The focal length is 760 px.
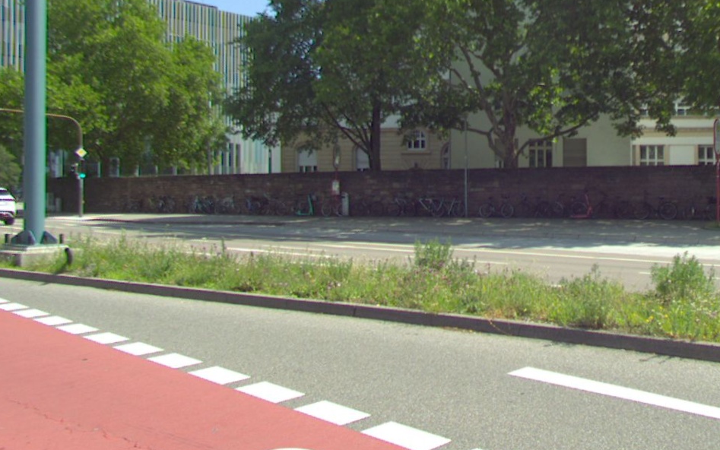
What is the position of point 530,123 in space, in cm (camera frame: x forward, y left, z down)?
(3791, -873, -505)

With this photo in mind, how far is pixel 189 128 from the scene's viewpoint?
189ft

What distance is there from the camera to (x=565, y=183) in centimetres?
3177

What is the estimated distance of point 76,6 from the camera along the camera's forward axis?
55.9 metres

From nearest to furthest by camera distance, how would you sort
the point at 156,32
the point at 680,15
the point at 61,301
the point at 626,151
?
the point at 61,301 → the point at 680,15 → the point at 626,151 → the point at 156,32

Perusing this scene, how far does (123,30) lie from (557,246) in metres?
43.3

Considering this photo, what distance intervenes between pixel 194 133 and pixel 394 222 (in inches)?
1096

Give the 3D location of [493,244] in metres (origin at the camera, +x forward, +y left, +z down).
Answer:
(23.12, -4.14, 0.59)

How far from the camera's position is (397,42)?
30.1 meters

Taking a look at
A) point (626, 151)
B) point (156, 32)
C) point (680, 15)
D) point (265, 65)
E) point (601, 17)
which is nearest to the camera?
point (601, 17)

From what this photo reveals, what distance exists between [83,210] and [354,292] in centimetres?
5074

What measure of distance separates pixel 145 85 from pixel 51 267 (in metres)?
41.8

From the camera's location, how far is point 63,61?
2048 inches

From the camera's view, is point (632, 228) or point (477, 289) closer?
point (477, 289)

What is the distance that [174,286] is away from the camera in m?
10.4

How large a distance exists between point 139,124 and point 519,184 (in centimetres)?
3040

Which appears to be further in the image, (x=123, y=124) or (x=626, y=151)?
(x=123, y=124)

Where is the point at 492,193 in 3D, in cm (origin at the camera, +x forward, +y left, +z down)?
(3388, -600, -136)

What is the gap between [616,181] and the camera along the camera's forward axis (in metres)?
30.5

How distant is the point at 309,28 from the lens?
35.5 m

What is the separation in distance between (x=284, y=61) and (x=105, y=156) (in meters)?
25.2

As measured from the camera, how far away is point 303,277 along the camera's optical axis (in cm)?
1021

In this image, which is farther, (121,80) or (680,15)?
(121,80)
